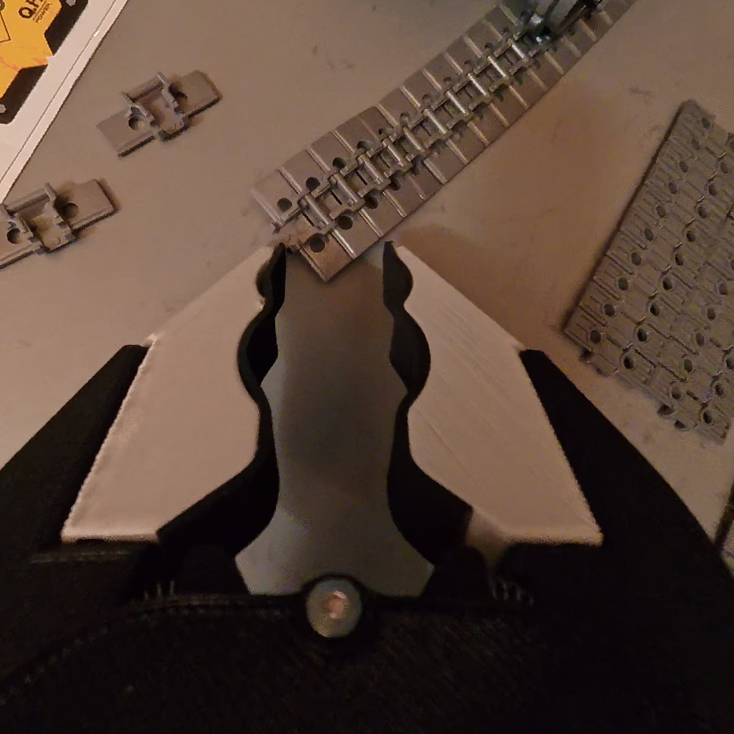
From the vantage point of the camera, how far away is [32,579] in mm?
60

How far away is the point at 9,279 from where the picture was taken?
0.438 ft

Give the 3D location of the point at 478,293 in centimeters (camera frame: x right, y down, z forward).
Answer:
(4.0, -2.9, 17.5)

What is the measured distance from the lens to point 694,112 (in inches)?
7.71

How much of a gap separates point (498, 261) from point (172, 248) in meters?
0.114

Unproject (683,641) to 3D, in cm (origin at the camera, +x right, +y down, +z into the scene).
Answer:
(3.4, 2.9, 6.0)

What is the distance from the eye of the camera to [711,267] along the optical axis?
0.641 ft

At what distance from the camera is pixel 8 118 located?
5.19 inches

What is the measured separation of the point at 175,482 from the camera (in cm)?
7.1

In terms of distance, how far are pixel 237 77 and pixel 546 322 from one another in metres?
0.141

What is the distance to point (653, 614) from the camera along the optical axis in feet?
0.202

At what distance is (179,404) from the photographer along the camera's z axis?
0.082 m

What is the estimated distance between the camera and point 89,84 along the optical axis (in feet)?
0.452

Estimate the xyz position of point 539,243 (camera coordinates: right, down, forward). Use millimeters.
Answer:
(65, -49, 182)
